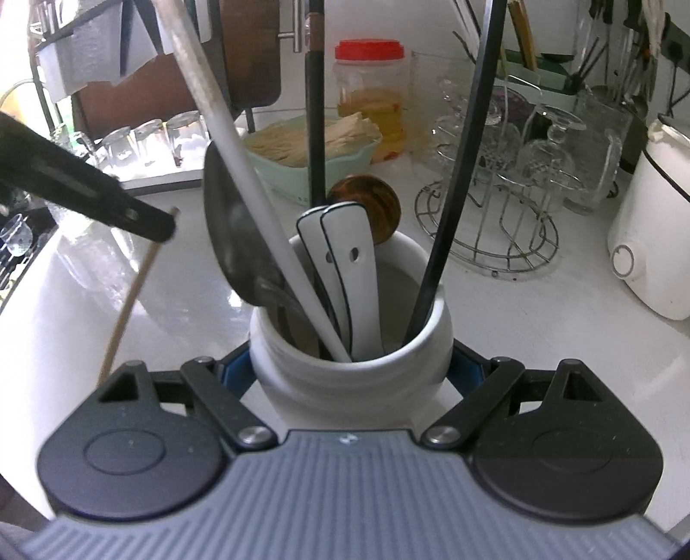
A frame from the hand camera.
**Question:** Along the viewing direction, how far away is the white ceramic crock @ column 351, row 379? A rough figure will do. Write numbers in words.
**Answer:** eight centimetres

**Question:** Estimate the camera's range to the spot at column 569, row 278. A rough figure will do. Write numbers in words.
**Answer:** twenty-seven centimetres

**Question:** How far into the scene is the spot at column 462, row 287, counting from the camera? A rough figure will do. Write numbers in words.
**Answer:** twenty-seven centimetres

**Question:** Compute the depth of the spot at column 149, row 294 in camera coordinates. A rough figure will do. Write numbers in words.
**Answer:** twenty-seven centimetres

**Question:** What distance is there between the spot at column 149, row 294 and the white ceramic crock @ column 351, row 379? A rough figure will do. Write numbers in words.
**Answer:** twenty-seven centimetres

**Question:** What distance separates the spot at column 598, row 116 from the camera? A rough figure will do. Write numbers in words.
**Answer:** twenty-six centimetres

